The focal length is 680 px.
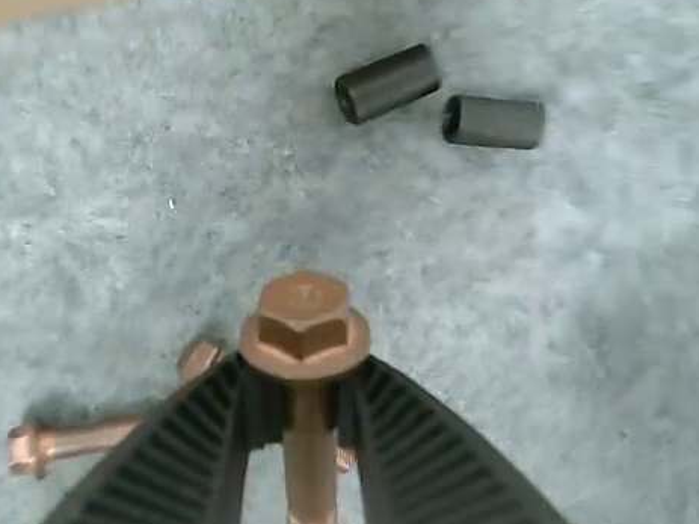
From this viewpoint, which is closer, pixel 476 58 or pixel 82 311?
pixel 82 311

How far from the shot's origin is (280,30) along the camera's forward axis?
9.52 inches

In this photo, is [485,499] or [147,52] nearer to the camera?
[485,499]

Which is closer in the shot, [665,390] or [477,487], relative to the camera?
[477,487]

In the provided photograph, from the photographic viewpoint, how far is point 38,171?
22.6 cm

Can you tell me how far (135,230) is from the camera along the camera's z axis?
23.5 centimetres

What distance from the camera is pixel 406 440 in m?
0.102

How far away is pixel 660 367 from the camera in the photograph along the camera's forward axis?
0.967 ft

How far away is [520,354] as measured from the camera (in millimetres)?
277

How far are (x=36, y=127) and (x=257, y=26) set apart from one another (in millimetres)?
82

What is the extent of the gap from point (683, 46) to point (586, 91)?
1.92 inches

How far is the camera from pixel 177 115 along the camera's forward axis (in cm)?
23.5

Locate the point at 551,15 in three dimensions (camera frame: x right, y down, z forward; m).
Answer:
(0.080, -0.097, 0.268)

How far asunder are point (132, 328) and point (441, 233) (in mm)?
119

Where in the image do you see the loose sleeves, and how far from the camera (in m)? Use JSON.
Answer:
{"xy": [387, 83], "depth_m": 0.236}

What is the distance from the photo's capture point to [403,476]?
94 mm

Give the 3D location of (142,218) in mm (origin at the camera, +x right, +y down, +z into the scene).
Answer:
(-72, -15, 235)

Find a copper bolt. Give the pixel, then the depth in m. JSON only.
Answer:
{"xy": [304, 337], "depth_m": 0.109}
